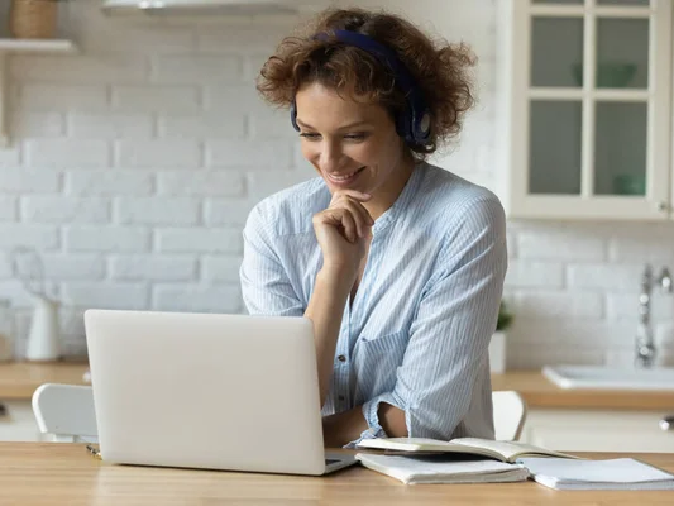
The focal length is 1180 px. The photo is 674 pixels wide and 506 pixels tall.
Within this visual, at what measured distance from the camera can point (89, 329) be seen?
5.57 feet

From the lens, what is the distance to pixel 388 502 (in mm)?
1534

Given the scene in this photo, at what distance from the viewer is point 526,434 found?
11.2 ft

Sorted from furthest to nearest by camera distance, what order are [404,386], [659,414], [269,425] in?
1. [659,414]
2. [404,386]
3. [269,425]

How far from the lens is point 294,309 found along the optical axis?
7.45ft

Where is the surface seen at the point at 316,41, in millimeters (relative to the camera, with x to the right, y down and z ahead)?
(-37, -385, 2141)

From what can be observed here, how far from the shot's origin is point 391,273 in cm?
219

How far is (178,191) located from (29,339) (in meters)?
0.68

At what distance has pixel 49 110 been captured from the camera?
3894 mm

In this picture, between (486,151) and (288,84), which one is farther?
(486,151)

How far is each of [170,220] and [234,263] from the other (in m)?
0.26

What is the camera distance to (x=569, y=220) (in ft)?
12.7

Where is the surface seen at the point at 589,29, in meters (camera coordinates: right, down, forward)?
(0.77, -0.68, 3.60)

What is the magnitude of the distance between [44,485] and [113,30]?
2534mm

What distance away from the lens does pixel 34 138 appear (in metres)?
3.89

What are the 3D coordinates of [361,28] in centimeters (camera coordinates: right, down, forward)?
(4, -41, 217)

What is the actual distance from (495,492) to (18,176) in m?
2.68

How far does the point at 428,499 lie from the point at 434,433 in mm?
495

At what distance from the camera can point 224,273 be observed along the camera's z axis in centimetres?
391

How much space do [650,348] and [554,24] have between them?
1.10 metres

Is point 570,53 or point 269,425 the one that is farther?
point 570,53

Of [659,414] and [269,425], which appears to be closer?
[269,425]

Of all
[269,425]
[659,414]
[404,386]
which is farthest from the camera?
[659,414]
